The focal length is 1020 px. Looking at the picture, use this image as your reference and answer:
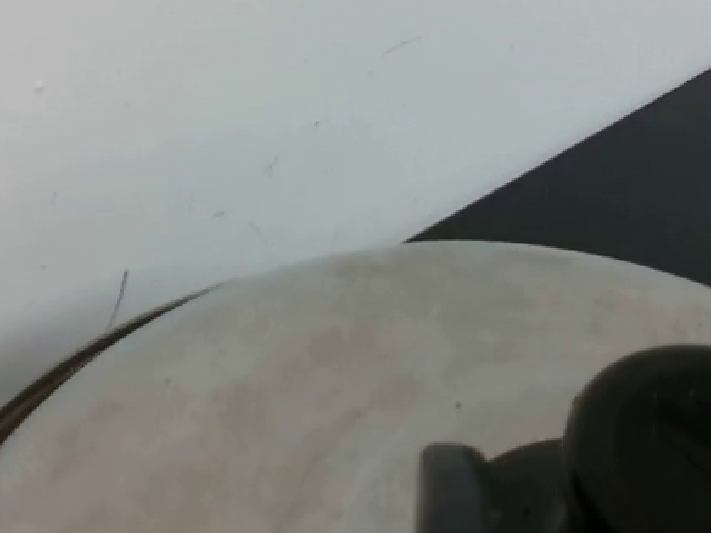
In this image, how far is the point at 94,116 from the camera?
0.287 metres

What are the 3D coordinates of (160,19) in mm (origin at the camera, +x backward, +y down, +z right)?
(-289, -70, -55)

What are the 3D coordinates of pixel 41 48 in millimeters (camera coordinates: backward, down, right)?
(-269, -58, -83)

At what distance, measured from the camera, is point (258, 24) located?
0.312 metres

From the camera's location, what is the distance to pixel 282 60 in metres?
0.323

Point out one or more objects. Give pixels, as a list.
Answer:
- lid (270, 430)

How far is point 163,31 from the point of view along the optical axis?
291mm

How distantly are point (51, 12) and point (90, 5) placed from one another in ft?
0.037

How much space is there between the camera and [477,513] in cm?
9.5

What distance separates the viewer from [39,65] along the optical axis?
0.271 meters

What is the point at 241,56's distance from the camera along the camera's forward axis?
1.026ft

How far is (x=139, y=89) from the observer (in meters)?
0.293
